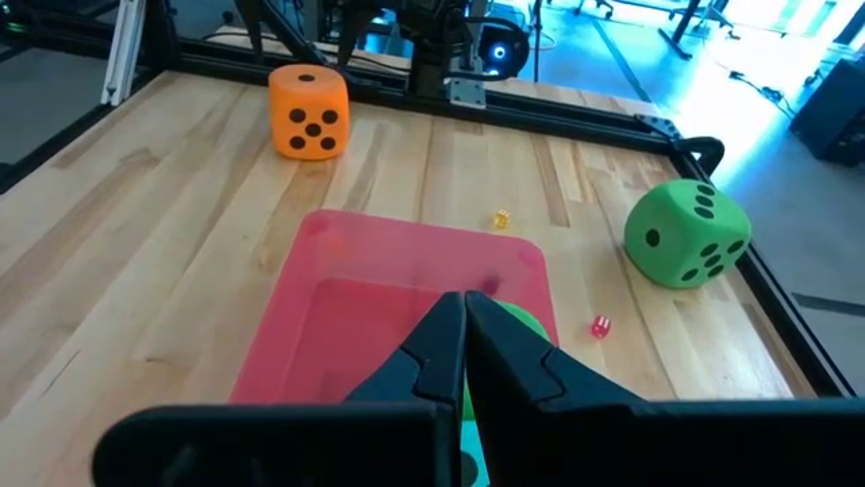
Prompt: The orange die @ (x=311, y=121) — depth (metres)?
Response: 0.461 m

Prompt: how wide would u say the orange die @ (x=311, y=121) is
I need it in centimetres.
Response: 7.9 cm

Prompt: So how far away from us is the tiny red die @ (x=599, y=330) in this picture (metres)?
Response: 0.373 m

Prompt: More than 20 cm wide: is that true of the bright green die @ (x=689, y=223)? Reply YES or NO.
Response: NO

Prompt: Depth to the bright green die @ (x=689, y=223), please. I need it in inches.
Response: 15.3 in

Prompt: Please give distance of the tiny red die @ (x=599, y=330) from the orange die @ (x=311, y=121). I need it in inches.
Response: 13.7 in

